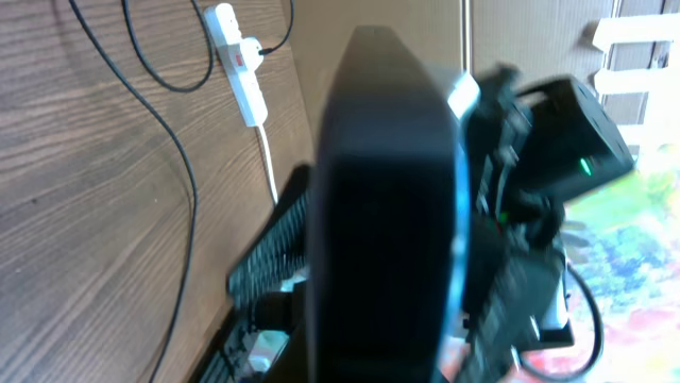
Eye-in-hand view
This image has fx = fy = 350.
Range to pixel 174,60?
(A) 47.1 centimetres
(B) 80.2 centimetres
A
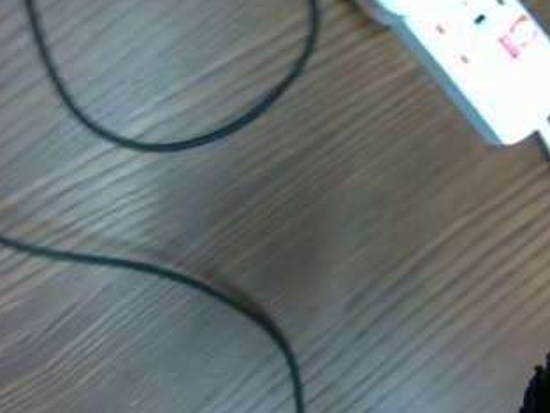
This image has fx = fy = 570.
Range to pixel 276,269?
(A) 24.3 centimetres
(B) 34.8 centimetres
B
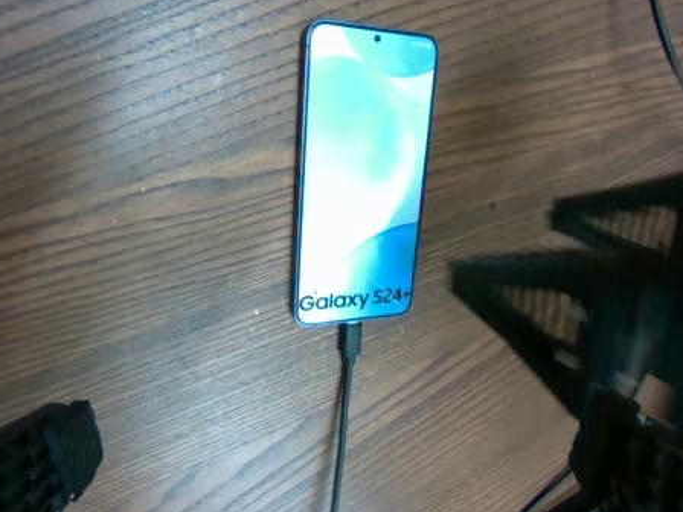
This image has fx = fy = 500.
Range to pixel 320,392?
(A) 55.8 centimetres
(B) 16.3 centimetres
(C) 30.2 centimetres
C
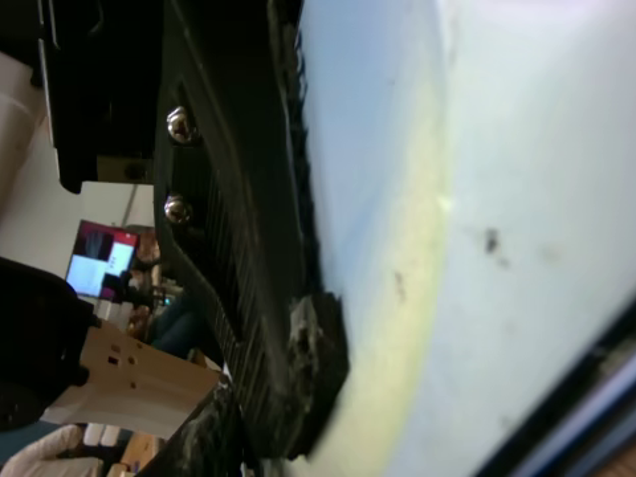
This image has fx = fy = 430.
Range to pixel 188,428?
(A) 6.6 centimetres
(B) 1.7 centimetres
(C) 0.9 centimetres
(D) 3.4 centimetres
A
